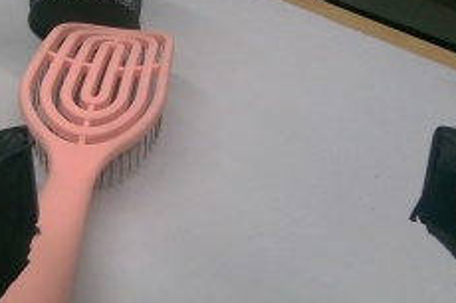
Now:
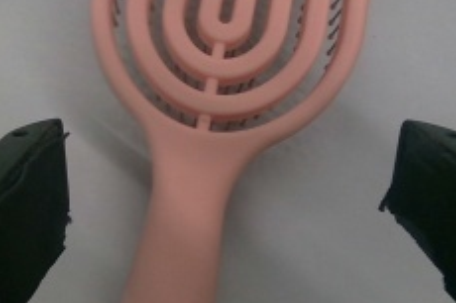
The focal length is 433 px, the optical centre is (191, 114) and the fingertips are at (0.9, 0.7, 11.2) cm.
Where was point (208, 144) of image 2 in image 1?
[84, 151]
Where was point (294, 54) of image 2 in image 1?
[133, 107]
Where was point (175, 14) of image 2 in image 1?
[67, 94]
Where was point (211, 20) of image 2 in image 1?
[86, 95]
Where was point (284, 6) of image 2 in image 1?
[125, 90]
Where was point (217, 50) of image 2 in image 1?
[89, 108]
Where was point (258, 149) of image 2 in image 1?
[112, 152]
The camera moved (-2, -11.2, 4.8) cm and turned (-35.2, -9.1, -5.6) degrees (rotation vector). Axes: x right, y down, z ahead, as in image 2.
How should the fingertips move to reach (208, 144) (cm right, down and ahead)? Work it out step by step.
In image 1: (84, 151)
Lens distortion: small
Corrected for the turn = (84, 151) rotated by (35.2, 9.1, 5.6) degrees = (157, -146)
Disparity in y = -146 - 144 = -290 px
Pixels from centre = -146 - 114 = -260 px
Depth = (focal length * move down - pixels from centre * move ahead) / disparity = (433 * (-11.2) - (-260) * 4.8) / (-290) = (-4849.6 - (-1248)) / (-290) = -3601.6 / (-290) = 12.4 cm
Right of the camera = (x - centre x) * depth / focal length = (208 - 191) * 12.4 / 433 = 0.5 cm
Down from the camera = (y - centre y) * depth / focal length = (144 - 114) * 12.4 / 433 = 0.9 cm
From the fingertips = (right, down, depth) - fingertips = (0.5, 0.9, 12.4) - (0.9, 0.7, 11.2) = (-0.4, 0.2, 1.2) cm
Would closing now pinch that exact spot? maybe
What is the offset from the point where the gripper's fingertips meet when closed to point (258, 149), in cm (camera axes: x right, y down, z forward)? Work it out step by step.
In image 1: (112, 152)
Lens distortion: small
Corrected for the turn = (112, 152) rotated by (35.2, 9.1, 5.6) degrees = (188, -142)
Disparity in y = -142 - 149 = -291 px
Pixels from centre = -142 - 114 = -256 px
Depth = (focal length * move down - pixels from centre * move ahead) / disparity = (433 * (-11.2) - (-256) * 4.8) / (-291) = (-4849.6 - (-1228.8)) / (-291) = -3620.8 / (-291) = 12.4 cm
Right of the camera = (x - centre x) * depth / focal length = (258 - 191) * 12.4 / 433 = 1.9 cm
Down from the camera = (y - centre y) * depth / focal length = (149 - 114) * 12.4 / 433 = 1.0 cm
From the fingertips = (right, down, depth) - fingertips = (1.9, 1.0, 12.4) - (0.9, 0.7, 11.2) = (1.0, 0.3, 1.2) cm
Would closing now pinch that exact spot? maybe
